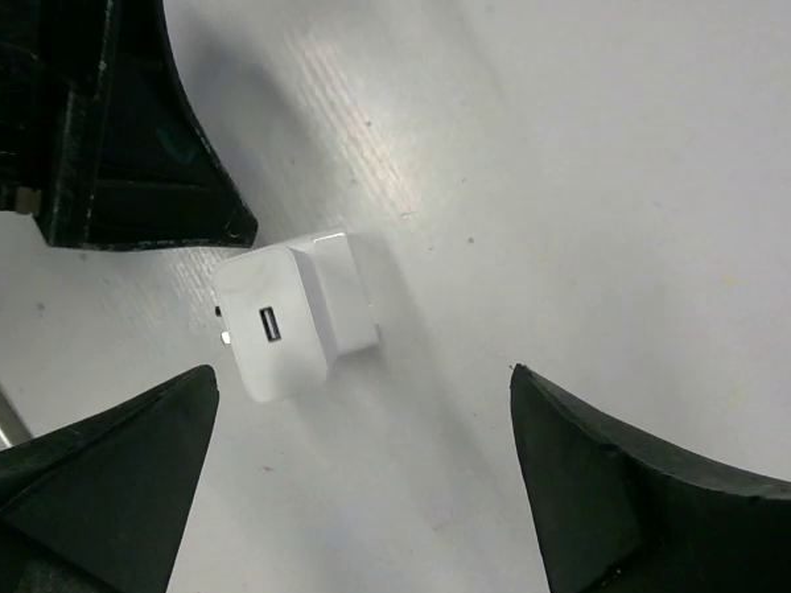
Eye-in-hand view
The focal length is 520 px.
The distance from the fingertips to the white charger is 2.1 inches.
In the photo, the USB port is found to the left of the gripper.
Counting only the direction the gripper points, the USB port is ahead of the jaw tips by 1.4 inches.
